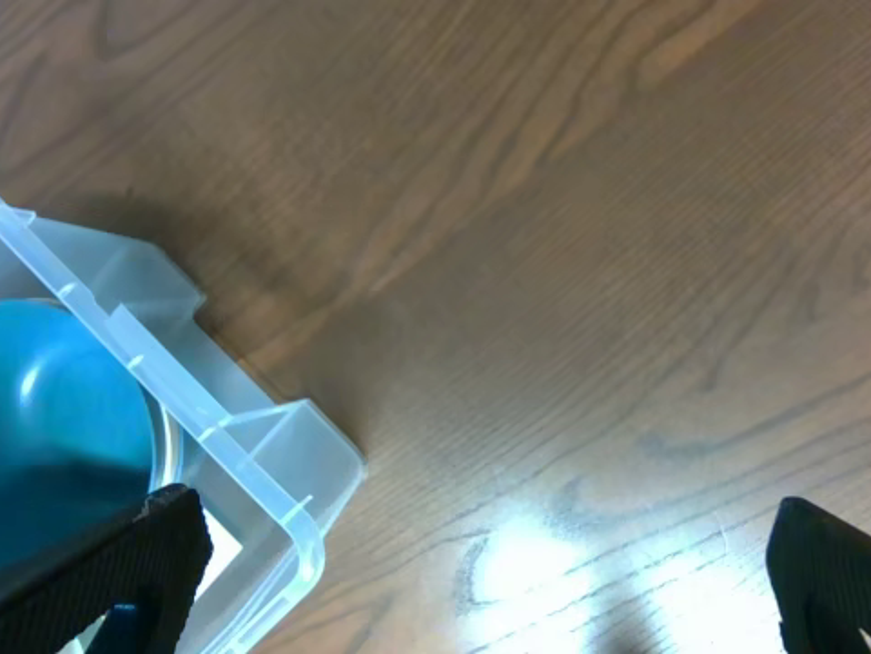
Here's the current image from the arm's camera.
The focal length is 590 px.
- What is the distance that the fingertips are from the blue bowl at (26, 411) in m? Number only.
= 0.442
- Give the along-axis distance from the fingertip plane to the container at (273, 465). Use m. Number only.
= 0.186
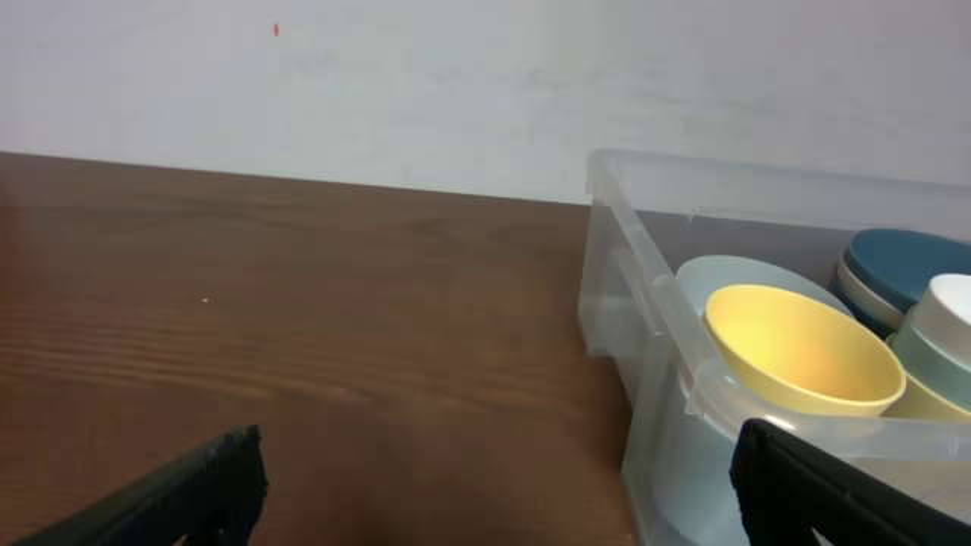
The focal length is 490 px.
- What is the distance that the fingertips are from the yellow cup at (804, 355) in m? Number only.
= 0.199
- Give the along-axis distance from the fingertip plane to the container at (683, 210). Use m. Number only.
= 0.289
